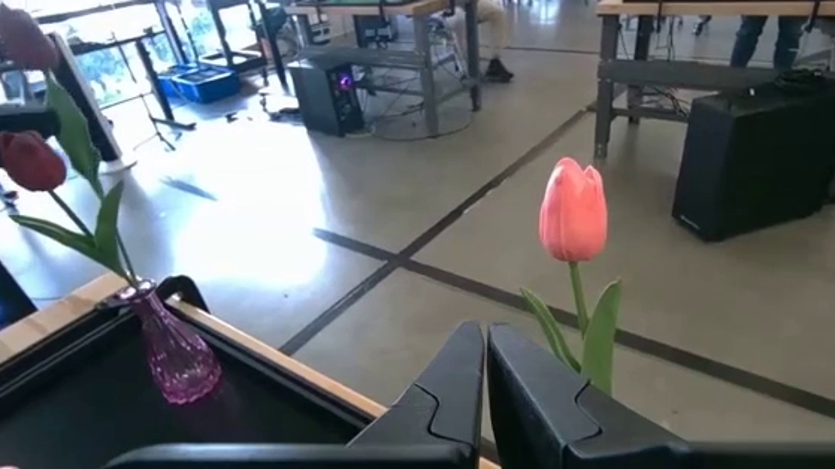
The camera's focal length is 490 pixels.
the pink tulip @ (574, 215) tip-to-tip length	5 cm
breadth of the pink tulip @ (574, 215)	3 cm
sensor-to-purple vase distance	54 cm
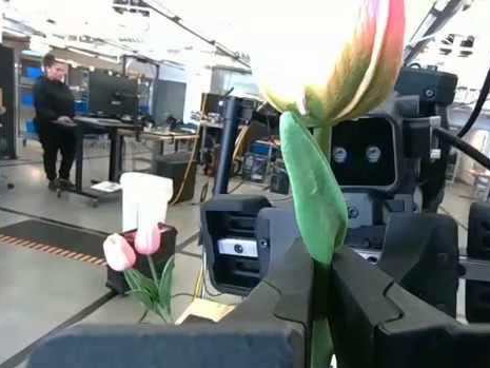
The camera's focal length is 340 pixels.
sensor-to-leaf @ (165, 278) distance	49 cm
